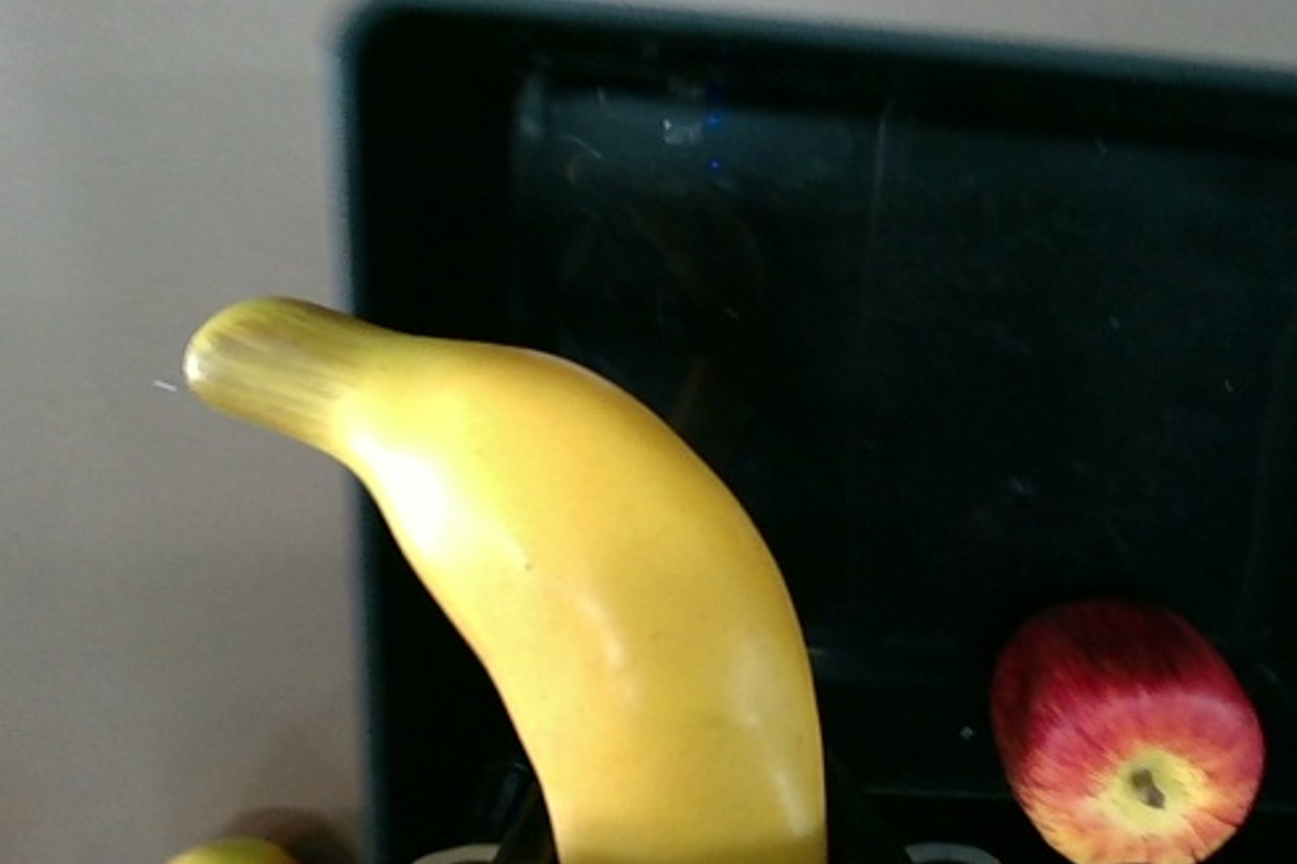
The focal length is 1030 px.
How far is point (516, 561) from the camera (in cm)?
11.5
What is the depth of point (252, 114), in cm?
26.7
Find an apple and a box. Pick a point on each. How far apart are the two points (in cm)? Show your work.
Apple: at (1121, 720), depth ≈ 26.4 cm
Box: at (1020, 328), depth ≈ 29.1 cm
Difference in the image plane ≈ 10.5 cm
Depth difference = 29.1 - 26.4 = 2.7 cm
Distance = √(difference in the image plane² + depth difference²) = √(10.5² + 2.7²) = 10.8 cm
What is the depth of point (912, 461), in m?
0.302
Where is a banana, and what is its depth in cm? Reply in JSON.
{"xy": [606, 574], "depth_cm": 11.5}
